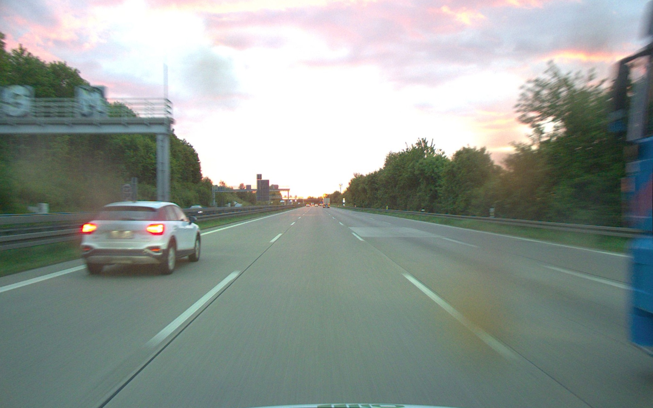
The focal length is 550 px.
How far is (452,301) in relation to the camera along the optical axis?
8.53 metres

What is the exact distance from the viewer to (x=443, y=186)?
6418 cm

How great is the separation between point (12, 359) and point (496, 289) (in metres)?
7.63

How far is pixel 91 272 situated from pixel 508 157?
37605 mm

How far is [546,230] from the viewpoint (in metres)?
25.9

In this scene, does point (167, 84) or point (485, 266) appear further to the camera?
point (167, 84)

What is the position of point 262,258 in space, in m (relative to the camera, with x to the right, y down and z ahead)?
(-1.88, 1.48, 14.74)

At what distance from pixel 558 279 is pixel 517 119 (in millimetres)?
21567

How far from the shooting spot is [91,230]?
8.60 metres

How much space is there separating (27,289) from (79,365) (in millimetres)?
4706

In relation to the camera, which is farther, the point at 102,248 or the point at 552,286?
the point at 552,286

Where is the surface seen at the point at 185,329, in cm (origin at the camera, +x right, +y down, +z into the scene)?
(-175, 147, 658)

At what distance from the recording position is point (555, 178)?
3526 cm

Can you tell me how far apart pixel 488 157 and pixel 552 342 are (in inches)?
2097

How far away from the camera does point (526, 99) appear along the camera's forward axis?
1233 inches

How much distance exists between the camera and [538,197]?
3565 cm

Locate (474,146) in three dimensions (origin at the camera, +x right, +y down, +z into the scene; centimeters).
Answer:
(1392, -509, 5363)

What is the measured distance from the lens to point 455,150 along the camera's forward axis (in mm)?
59429

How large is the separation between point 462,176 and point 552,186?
75.4 ft

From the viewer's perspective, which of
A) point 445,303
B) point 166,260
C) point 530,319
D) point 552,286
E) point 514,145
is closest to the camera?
point 530,319

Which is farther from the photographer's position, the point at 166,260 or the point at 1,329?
the point at 166,260

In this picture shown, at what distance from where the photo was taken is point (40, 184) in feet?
221

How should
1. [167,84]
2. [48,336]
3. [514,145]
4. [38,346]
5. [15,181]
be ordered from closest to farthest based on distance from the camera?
[38,346], [48,336], [167,84], [514,145], [15,181]
